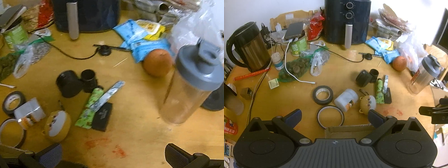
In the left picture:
**Ignore everything else; how wide is the black card at column 102, row 116 in cm? Number only.**
3.3

**How far off is the black card at column 102, row 116 from whoever took this picture in cm? Number only.**
34.6

**How much does the black card at column 102, row 116 measure along its longest side in cm? Number only.**
6.9

